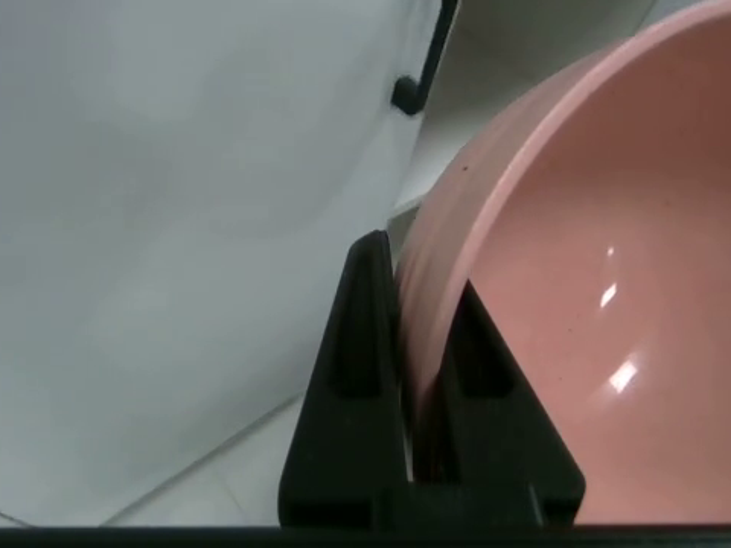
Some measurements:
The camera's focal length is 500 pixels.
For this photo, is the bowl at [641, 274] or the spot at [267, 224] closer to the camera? the bowl at [641, 274]
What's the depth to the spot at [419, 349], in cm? 8.3 centimetres
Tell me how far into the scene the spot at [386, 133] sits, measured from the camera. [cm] 35.1 centimetres
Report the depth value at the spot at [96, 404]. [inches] 13.3 inches
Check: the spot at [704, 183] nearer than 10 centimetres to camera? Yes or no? no
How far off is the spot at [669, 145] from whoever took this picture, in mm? 137 millimetres
